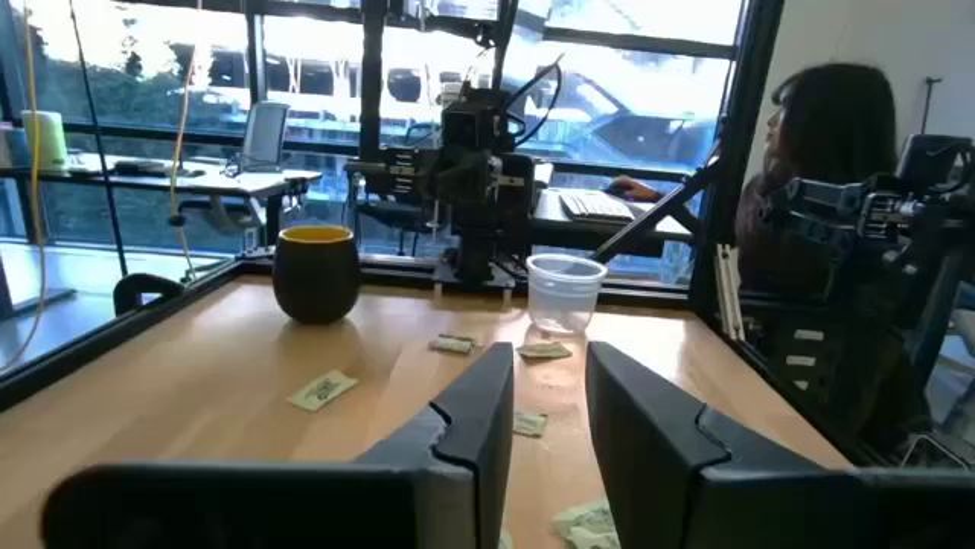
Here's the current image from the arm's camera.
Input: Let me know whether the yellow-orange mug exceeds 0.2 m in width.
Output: No
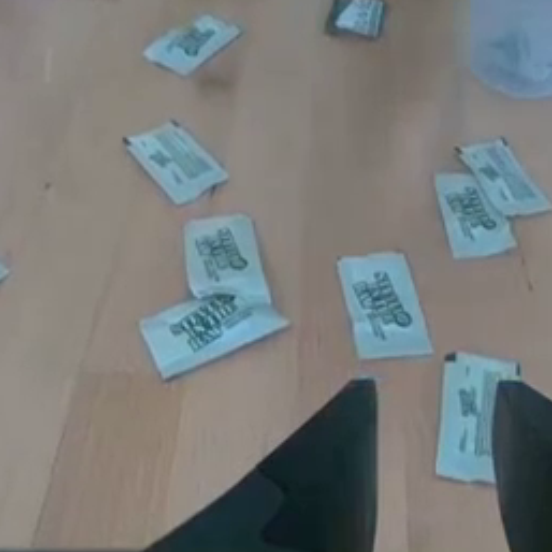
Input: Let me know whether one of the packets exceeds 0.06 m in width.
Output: No
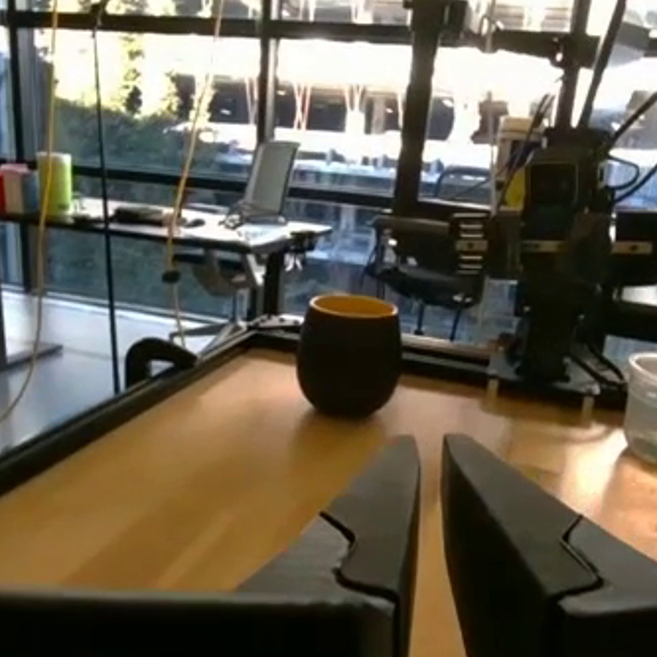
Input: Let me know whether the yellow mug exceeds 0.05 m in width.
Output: Yes
